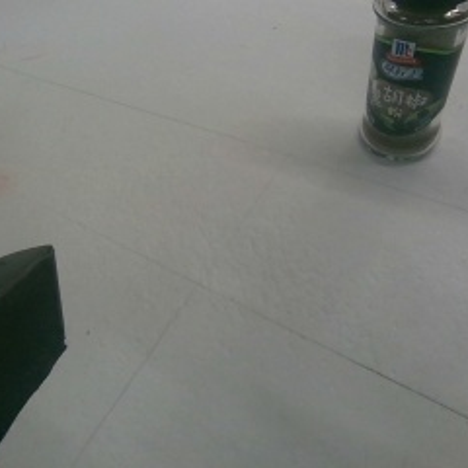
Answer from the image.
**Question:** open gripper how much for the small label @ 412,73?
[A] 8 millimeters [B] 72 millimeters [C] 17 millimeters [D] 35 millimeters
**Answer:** [D]

